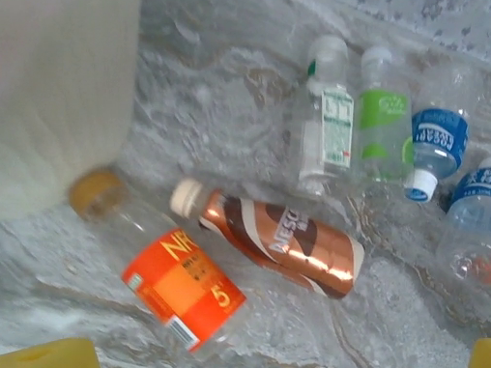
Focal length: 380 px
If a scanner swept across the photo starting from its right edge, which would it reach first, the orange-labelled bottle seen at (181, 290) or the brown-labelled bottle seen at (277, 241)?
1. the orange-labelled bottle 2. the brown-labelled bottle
2
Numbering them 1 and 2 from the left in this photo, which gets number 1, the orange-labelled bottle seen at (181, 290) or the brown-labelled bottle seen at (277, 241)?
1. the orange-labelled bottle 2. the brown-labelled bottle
1
